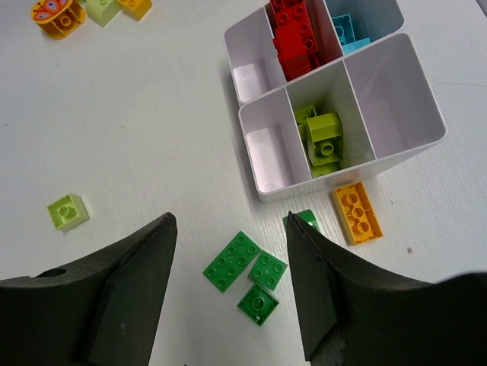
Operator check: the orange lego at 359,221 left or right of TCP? Relative to the gripper, the orange lego at 359,221 is on the right.
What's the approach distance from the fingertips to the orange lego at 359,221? Ignoring sideways offset, the orange lego at 359,221 is ahead of the fingertips along the gripper's pointing direction by 96 mm.
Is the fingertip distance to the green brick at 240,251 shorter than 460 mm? Yes
